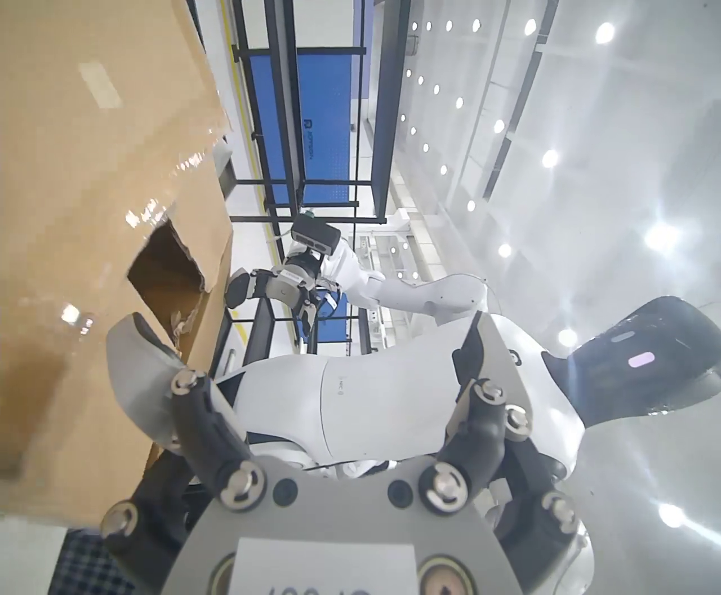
the point at (605, 89) vs the point at (439, 193) nearer camera: the point at (605, 89)
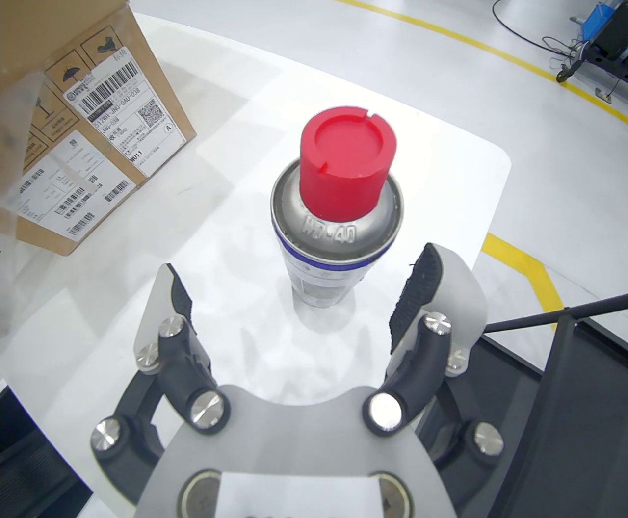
the point at (267, 150) vs the point at (112, 428) nearer camera: the point at (112, 428)
